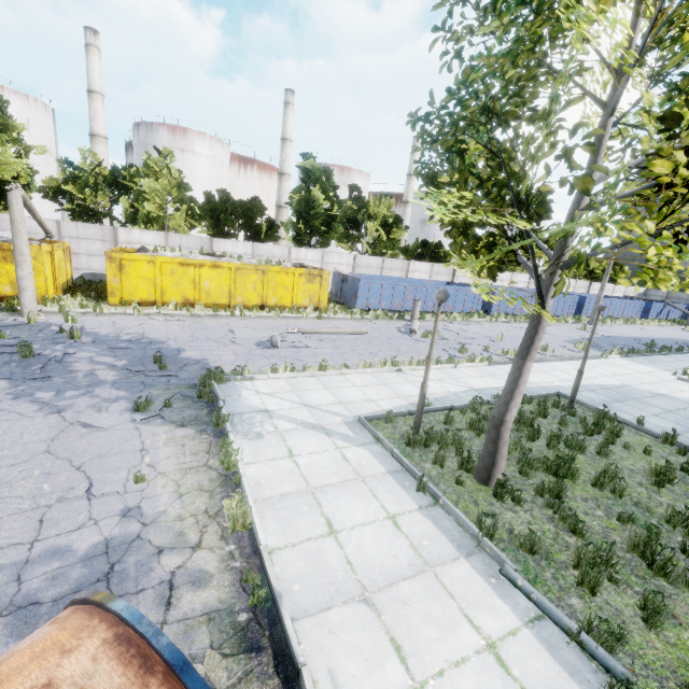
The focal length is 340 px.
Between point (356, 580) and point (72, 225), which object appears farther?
point (72, 225)

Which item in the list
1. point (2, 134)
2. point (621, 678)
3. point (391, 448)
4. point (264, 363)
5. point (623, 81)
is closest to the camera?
point (621, 678)

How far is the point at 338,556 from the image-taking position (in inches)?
185

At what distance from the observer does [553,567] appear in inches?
194

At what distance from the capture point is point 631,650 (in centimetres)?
395

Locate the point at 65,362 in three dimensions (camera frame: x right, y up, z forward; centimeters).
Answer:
(-801, -51, 988)

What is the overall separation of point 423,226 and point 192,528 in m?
73.3

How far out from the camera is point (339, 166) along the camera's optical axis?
2237 inches

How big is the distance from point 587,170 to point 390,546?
20.7 feet

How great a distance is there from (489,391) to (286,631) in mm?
9836

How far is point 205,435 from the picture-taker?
281 inches

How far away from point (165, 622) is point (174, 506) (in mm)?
1759

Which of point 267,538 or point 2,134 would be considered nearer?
point 267,538

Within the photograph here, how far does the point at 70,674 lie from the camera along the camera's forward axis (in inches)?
60.9

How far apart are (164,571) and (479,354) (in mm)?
14812

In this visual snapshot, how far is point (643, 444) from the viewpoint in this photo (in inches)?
359

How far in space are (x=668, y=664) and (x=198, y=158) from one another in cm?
5826

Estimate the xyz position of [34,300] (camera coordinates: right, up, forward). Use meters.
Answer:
(-12.28, 1.73, 13.66)

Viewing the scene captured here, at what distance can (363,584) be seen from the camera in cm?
436

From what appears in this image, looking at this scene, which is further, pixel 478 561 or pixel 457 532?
pixel 457 532

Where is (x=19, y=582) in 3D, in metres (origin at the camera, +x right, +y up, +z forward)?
(-3.66, -2.69, 3.88)

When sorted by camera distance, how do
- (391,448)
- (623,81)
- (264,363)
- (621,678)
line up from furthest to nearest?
(264,363)
(391,448)
(623,81)
(621,678)

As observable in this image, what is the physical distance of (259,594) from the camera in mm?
3961
